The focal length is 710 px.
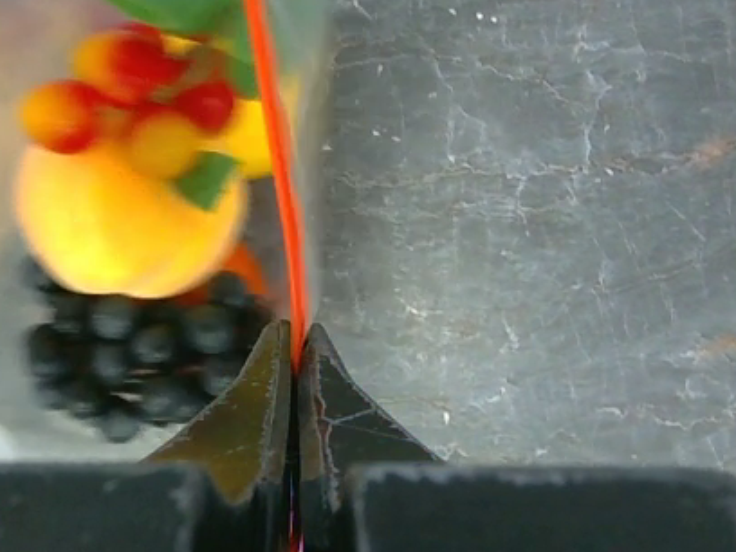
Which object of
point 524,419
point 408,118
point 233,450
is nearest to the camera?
point 233,450

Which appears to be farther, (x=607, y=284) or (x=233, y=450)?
(x=607, y=284)

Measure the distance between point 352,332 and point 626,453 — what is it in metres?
0.16

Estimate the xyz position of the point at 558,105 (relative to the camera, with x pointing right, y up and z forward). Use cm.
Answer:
(9.5, 8.6, 36.1)

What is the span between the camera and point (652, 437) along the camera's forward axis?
38.7 centimetres

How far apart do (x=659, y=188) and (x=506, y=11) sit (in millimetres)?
118

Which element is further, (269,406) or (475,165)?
(475,165)

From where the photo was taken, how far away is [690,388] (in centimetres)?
38.3

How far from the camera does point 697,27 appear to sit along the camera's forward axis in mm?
358

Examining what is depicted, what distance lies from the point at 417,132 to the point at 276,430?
11.36 inches

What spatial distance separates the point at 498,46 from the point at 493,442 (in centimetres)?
20.6

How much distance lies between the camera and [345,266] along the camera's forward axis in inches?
14.56

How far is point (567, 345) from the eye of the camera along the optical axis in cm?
37.9

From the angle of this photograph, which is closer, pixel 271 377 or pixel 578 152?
pixel 271 377

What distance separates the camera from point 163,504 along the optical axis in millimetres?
33

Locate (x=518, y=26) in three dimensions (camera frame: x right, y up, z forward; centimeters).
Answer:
(7.5, 12.5, 35.5)

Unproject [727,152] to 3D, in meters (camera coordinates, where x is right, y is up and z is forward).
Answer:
(0.180, 0.062, 0.367)

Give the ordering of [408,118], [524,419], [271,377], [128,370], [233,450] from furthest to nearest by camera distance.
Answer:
[524,419], [408,118], [128,370], [271,377], [233,450]

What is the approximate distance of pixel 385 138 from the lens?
14.23 inches

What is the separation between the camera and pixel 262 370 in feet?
0.37

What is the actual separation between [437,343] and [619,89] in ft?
0.52

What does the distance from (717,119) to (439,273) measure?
0.517 ft

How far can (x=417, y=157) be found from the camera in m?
0.36
